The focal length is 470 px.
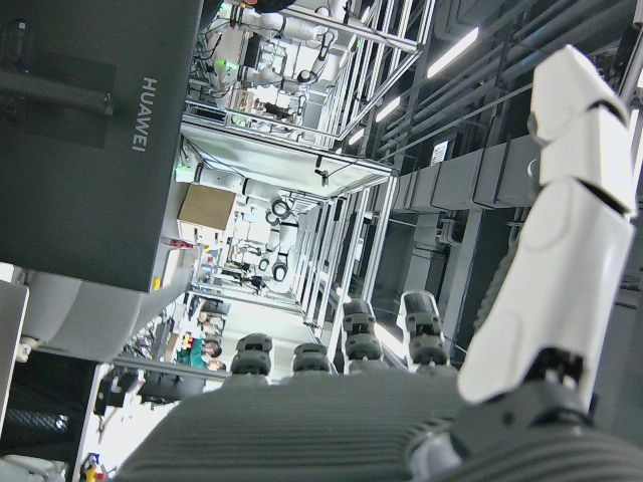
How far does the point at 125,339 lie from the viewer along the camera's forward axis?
1.928 metres

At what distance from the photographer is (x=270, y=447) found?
0.091 metres

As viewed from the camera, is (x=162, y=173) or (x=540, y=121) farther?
(x=162, y=173)

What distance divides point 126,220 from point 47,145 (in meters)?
0.155

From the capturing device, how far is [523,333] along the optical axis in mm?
86

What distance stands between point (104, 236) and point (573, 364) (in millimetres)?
720

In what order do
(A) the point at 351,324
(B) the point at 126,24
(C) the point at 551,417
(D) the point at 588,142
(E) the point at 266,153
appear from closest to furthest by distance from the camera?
(C) the point at 551,417 → (D) the point at 588,142 → (A) the point at 351,324 → (B) the point at 126,24 → (E) the point at 266,153

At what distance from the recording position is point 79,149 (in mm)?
681

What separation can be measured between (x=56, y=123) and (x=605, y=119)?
0.746 m

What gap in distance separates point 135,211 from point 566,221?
68.8cm

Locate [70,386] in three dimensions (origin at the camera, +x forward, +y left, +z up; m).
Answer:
(2.176, 1.180, -0.664)

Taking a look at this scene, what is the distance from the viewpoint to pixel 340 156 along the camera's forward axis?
225.9 cm

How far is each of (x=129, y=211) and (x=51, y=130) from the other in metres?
0.160

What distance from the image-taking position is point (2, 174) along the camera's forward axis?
0.687 meters

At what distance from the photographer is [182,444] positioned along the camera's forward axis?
93 mm

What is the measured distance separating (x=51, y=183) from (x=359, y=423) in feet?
2.398

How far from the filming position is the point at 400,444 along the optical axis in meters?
0.089

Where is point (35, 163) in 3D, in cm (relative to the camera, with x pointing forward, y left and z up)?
(68.4, 42.3, 12.0)

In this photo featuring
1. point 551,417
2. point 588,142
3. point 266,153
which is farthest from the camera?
point 266,153

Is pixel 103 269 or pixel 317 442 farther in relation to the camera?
pixel 103 269

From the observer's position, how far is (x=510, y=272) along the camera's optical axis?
0.097 meters

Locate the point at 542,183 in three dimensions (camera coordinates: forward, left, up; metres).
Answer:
(0.104, -0.049, 0.014)

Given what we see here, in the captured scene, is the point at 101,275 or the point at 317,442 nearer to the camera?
the point at 317,442
